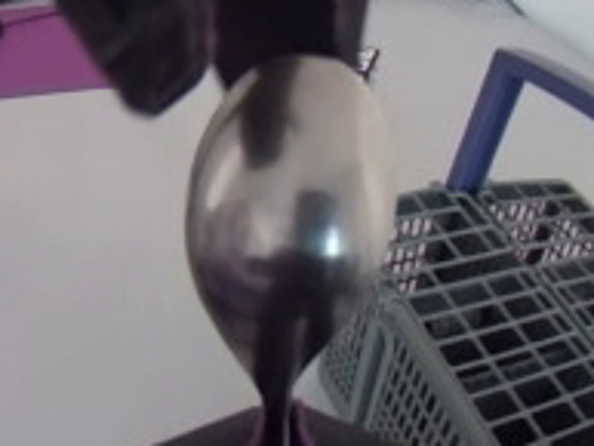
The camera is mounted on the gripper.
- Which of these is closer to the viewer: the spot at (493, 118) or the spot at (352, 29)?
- The spot at (352, 29) is closer to the camera.
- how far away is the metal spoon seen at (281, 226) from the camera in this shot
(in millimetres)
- Depth: 85 millimetres.
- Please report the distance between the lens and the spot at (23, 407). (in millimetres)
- 367 millimetres, roughly.
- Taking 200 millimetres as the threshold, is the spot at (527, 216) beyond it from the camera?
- yes
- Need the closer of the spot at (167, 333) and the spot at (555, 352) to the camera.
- The spot at (555, 352) is closer to the camera.
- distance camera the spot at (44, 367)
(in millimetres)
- 392 millimetres from the camera.
